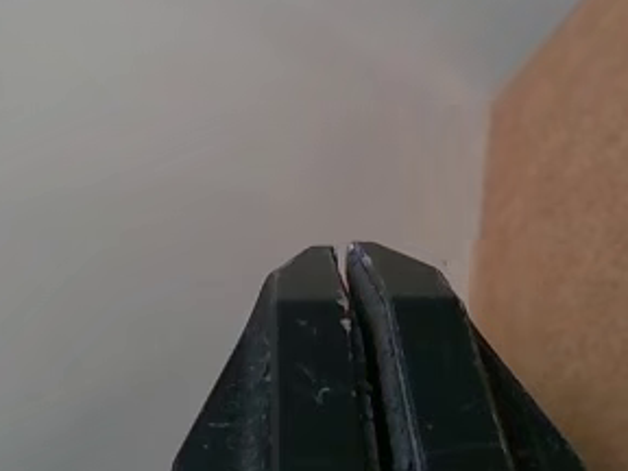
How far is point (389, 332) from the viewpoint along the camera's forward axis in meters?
0.074

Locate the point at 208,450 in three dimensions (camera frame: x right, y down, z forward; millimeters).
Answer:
(-8, 17, 67)

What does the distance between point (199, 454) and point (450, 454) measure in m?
0.019

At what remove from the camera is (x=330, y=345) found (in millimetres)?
71

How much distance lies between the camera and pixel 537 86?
14.8 cm

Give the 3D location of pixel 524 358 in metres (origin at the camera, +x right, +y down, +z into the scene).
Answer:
(0.026, 0.015, 0.109)

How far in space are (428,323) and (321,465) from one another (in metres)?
0.018

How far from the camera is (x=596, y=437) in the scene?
0.296 ft

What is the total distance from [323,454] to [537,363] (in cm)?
5.2

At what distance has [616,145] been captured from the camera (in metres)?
0.114

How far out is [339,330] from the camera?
2.86 inches

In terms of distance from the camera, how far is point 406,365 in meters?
0.070

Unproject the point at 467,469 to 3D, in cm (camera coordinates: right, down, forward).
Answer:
(1.1, 1.7, 6.2)

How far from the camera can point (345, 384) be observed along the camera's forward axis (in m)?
0.067

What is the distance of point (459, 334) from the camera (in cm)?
7.2
